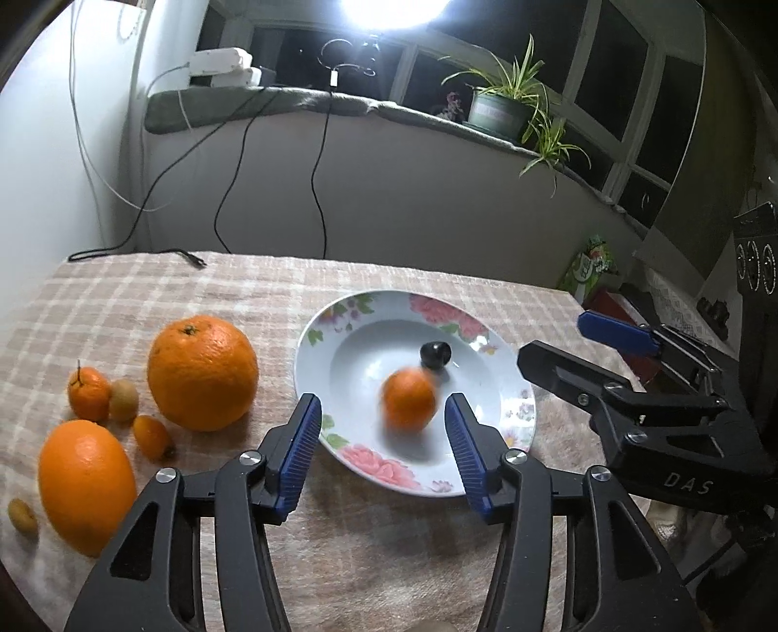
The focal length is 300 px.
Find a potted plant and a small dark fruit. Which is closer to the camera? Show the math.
Potted plant: at (501, 112), depth ≈ 51.3 cm
Small dark fruit: at (435, 354), depth ≈ 23.5 cm
Compare the depths: 23.5 < 51.3
Closer to the camera: small dark fruit
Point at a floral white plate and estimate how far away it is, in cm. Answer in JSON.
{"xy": [506, 384], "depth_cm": 22.4}
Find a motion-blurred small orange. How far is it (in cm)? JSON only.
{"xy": [409, 400], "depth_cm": 17.4}
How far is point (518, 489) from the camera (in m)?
0.062
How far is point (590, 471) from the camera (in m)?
0.061
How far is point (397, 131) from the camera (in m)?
0.475
